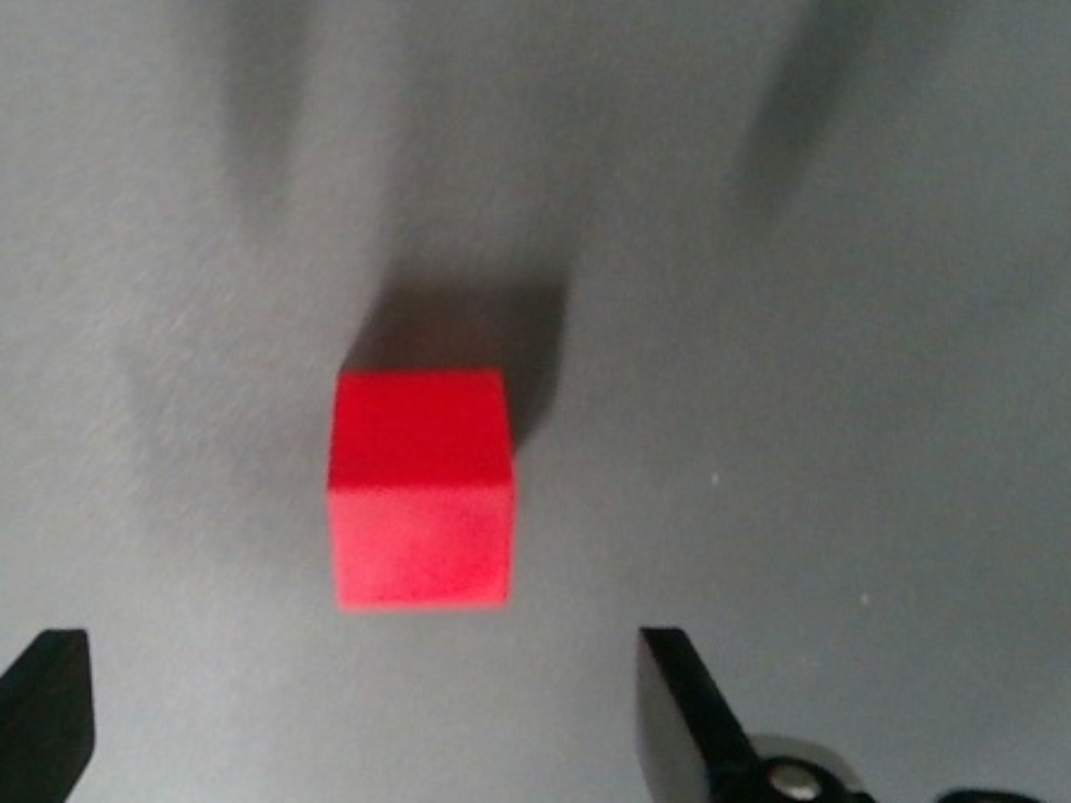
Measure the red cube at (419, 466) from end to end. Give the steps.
Physical size: about 4.7 cm
Edge pixels: (418, 373), (423, 607)
Size in the image = sqrt((423 - 418)^2 + (607 - 373)^2) = 234 px
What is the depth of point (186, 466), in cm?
21.8
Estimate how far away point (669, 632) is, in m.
0.143
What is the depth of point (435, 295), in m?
0.190
